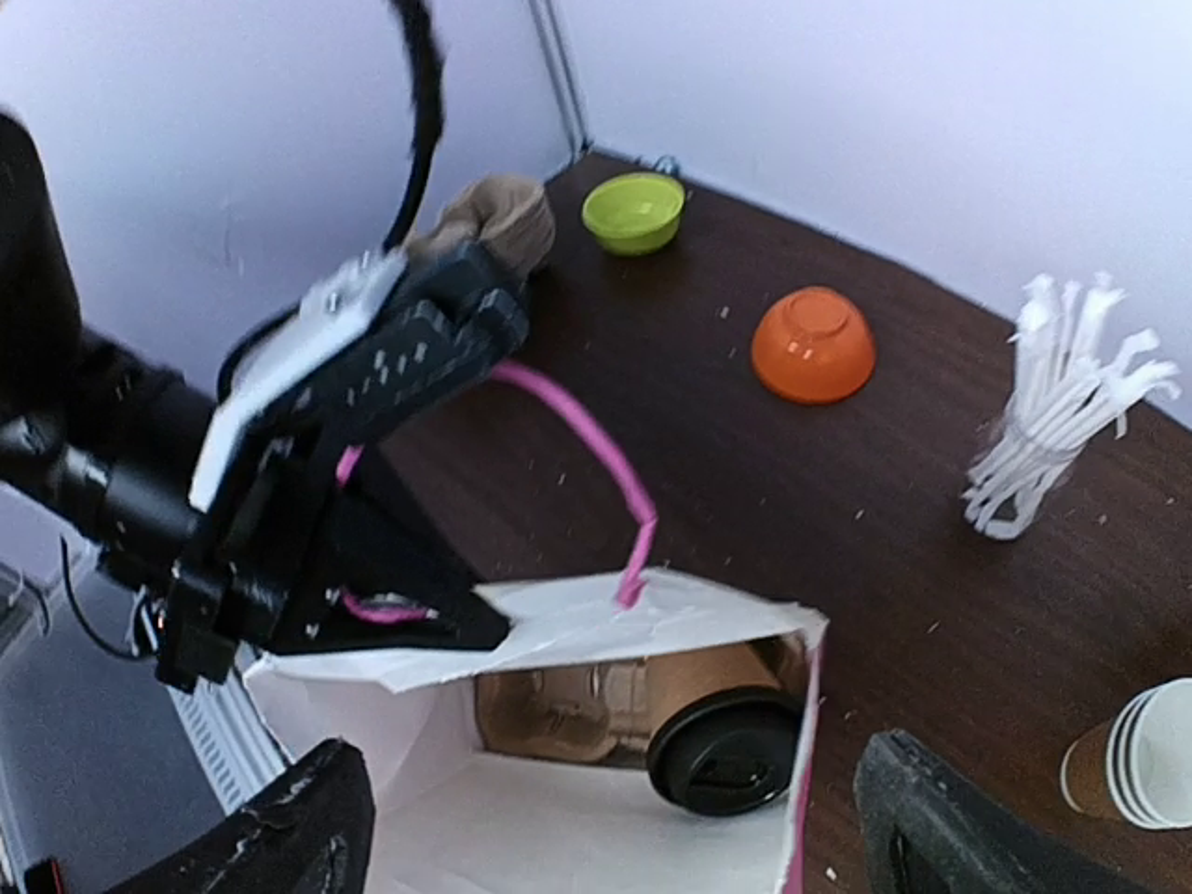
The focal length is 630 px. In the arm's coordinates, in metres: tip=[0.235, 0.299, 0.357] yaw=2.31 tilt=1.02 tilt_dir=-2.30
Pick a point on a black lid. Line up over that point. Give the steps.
Black lid: at (721, 755)
Where the gripper would land: (694, 811)
Error right in the image: about 0.016 m
Error up in the image: about 0.028 m
Image right, in the arm's axes = (cos(yaw), sin(yaw)) = (cos(2.31), sin(2.31)) = (-0.674, 0.739)
Image up, in the arm's axes = (-sin(yaw), cos(yaw)) = (-0.739, -0.674)
Move = error right * image right + error up * image up = 0.016 * (-0.674, 0.739) + 0.028 * (-0.739, -0.674) = (-0.031, -0.007) m
Goal = tip + move = (0.235, 0.299) + (-0.031, -0.007) = (0.204, 0.292) m
Distance to move = sqrt((-0.031)^2 + (-0.007)^2) = 0.032 m
Lined up before moving (within 0.02 m)? 0.032 >= 0.02, so no
